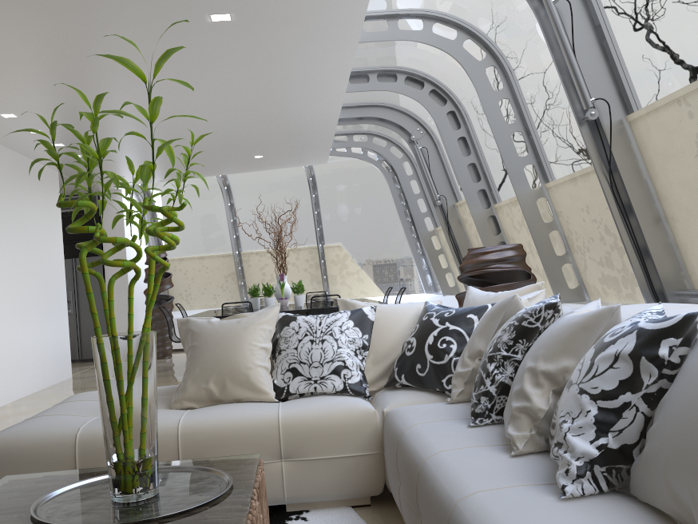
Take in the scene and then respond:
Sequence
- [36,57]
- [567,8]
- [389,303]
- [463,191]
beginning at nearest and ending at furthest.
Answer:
[567,8] < [36,57] < [463,191] < [389,303]

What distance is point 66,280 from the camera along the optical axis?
12.1 m

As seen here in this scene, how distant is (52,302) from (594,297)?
22.5ft

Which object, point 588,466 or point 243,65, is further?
point 243,65

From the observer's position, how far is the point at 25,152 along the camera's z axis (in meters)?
8.51

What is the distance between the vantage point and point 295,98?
7.04 metres

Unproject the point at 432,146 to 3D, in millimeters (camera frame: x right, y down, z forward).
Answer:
(1051, -1456, 8978)

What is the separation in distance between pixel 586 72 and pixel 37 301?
7112 millimetres

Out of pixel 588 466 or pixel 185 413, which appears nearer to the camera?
pixel 588 466

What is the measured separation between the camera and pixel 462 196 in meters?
8.76

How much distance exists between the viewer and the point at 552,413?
216 cm

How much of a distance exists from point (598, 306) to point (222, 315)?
5867 mm

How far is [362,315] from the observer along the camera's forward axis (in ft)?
12.4

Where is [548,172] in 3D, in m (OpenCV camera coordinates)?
(1.66, -0.75, 5.94)

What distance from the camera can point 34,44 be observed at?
16.4 feet

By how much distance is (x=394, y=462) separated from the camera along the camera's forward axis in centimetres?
286

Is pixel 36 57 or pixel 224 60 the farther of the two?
pixel 224 60

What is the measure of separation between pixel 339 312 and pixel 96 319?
5.71 feet

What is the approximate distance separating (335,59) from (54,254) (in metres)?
5.53

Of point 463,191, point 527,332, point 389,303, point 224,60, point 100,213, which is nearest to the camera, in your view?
point 100,213

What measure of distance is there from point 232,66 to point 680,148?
11.6 feet

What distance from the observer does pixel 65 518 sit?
2.06 m

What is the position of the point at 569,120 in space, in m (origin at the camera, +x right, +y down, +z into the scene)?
(1.62, -1.04, 5.24)
